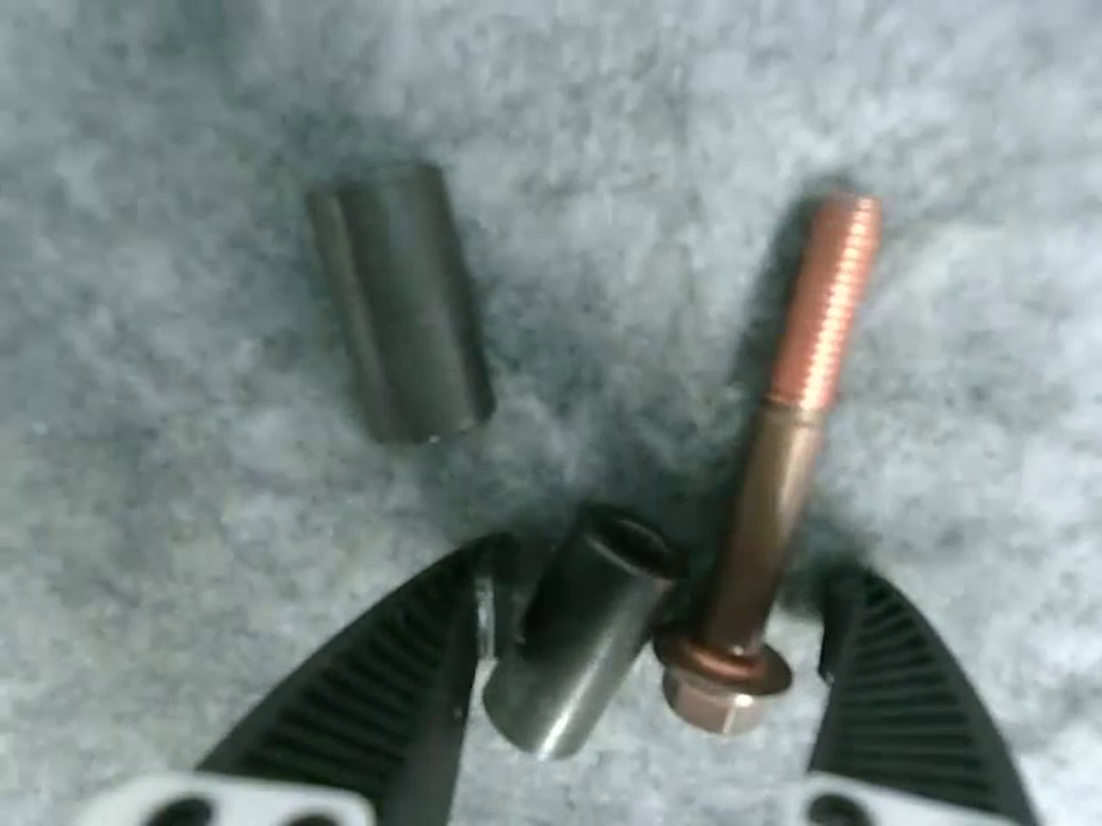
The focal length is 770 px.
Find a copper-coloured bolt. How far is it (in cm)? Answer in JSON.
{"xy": [784, 465], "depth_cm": 11.3}
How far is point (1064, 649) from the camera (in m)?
0.127
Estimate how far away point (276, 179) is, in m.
0.115
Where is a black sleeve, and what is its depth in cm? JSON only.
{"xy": [582, 630], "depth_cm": 11.7}
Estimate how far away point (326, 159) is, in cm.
11.3
